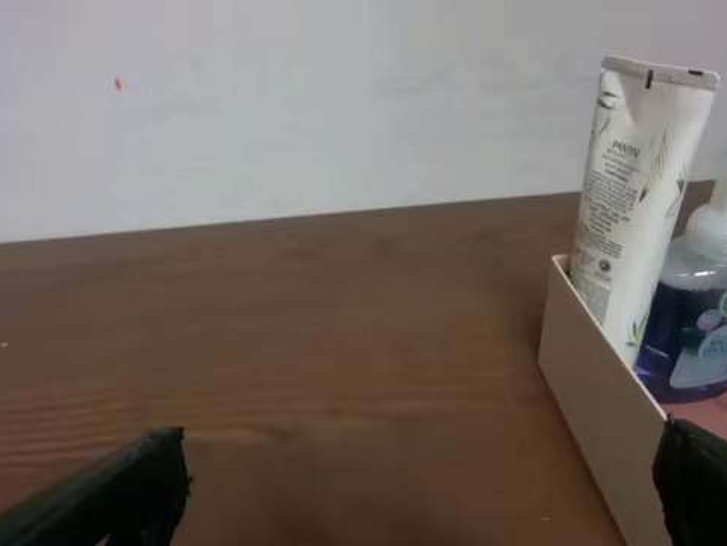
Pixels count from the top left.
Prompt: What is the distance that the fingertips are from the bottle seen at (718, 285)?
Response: around 25.5 centimetres

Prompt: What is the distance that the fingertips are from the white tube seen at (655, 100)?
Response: around 21.6 centimetres

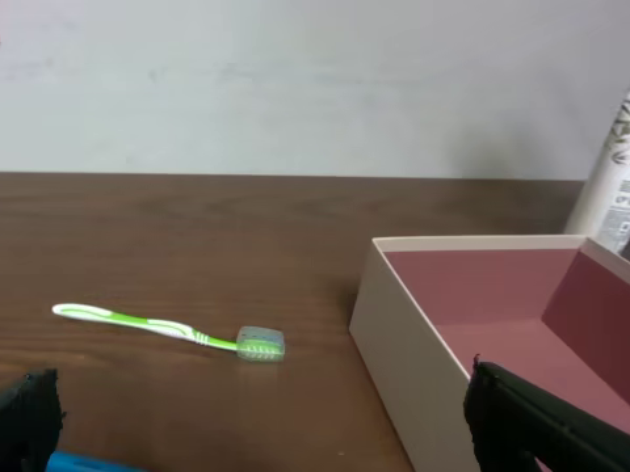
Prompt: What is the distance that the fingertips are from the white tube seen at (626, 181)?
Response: around 43.0 centimetres

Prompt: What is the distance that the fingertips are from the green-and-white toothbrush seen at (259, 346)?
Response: around 22.8 centimetres

